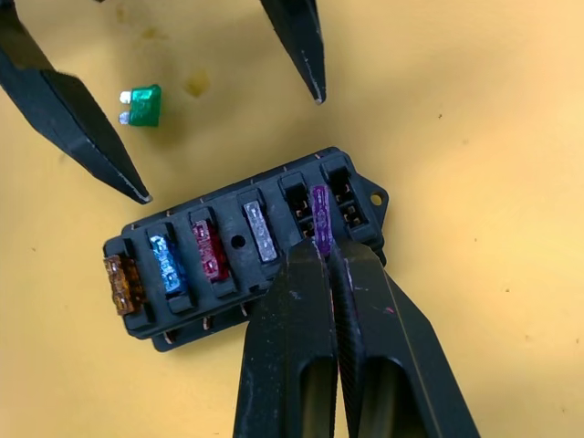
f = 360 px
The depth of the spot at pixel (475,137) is 145 mm.
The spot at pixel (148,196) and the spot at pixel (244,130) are 49 mm apart.
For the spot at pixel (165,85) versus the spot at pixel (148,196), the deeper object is the spot at pixel (165,85).
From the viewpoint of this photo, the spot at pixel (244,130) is 153 mm away.
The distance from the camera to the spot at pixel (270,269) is 114 mm.
